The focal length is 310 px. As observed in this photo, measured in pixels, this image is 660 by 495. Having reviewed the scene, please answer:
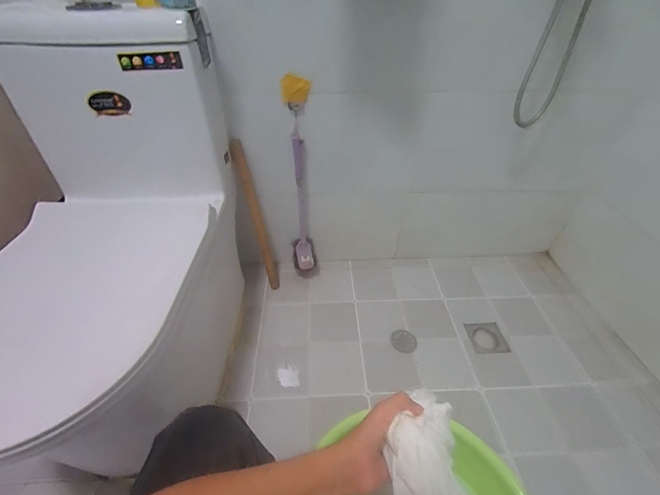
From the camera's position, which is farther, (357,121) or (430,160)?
(430,160)

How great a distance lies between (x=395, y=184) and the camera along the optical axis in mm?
980

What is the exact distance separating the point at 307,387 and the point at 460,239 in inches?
28.25

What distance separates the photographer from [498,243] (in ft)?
3.618

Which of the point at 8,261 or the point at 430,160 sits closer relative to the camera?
the point at 8,261

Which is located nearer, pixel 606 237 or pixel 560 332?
pixel 560 332

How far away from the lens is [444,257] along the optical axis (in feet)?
3.737

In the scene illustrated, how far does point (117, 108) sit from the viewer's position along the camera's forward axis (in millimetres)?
604

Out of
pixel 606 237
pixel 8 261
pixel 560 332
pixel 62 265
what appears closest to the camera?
pixel 8 261

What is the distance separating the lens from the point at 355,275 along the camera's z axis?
3.575 feet

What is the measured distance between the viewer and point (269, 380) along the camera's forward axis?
803 millimetres

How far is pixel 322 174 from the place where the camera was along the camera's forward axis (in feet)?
2.986

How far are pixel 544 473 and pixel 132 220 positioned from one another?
3.523 ft

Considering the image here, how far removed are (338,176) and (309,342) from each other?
49.6cm

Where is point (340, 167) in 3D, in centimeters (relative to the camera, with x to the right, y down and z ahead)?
(3.2, -23.8, 91.4)

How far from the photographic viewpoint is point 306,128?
0.808 m

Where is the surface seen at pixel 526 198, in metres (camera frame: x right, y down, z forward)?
(0.645, -0.162, 1.015)

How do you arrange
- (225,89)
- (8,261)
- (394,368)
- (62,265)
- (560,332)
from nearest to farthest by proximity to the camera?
1. (8,261)
2. (62,265)
3. (225,89)
4. (394,368)
5. (560,332)

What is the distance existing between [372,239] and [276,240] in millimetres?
337

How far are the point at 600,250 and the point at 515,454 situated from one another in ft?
2.501

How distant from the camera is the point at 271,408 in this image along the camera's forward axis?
76.2 cm

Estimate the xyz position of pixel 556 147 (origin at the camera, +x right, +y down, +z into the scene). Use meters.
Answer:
(0.699, -0.309, 0.952)

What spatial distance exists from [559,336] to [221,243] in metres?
1.011
